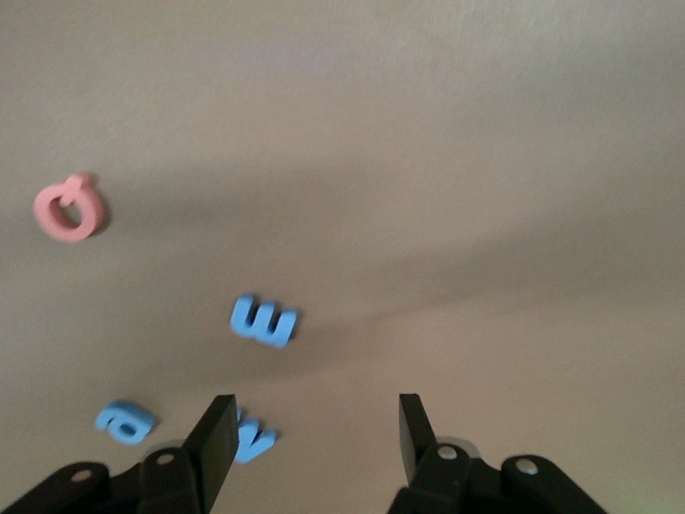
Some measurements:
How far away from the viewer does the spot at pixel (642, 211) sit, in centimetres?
23.1 centimetres
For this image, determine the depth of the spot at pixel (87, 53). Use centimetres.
20.2 centimetres
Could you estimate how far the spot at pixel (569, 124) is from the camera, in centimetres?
21.4 centimetres
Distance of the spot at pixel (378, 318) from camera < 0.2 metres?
No
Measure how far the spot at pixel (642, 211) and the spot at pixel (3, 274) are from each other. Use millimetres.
372 millimetres
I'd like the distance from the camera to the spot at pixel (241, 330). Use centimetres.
24.8 centimetres
